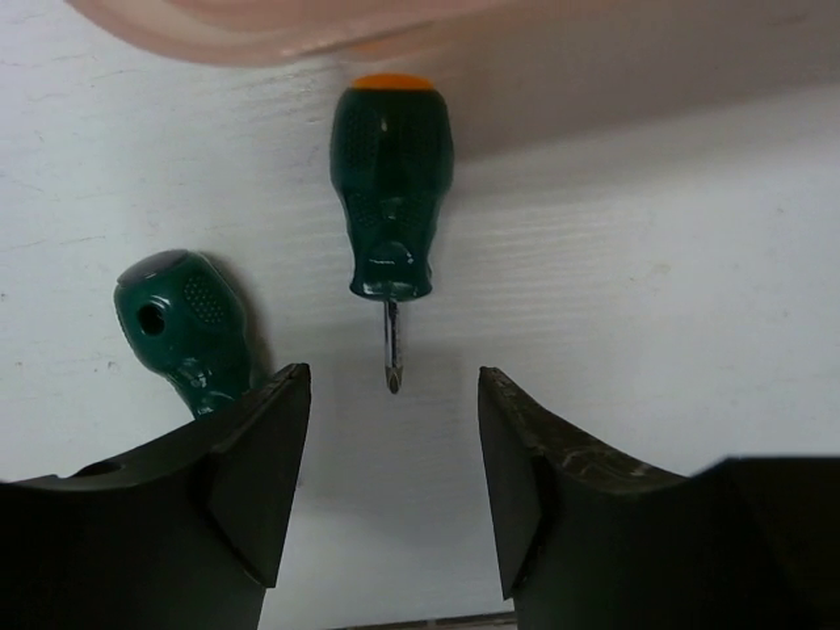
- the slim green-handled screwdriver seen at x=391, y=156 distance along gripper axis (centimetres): 3
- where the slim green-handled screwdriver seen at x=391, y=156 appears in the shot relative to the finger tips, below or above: above
